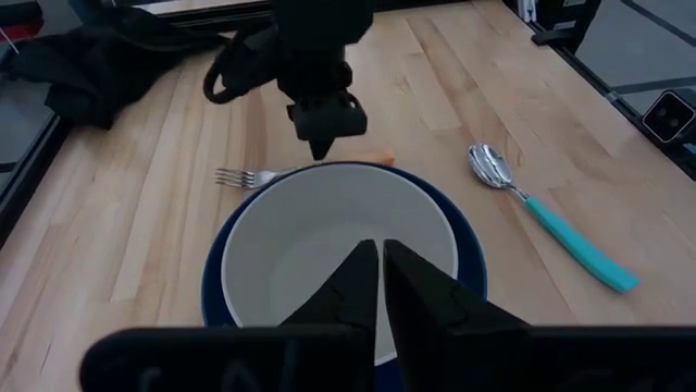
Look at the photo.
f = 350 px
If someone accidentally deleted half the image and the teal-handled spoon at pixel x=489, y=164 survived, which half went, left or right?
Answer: left
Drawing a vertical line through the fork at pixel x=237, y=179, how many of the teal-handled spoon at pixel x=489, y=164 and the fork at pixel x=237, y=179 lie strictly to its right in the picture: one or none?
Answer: one
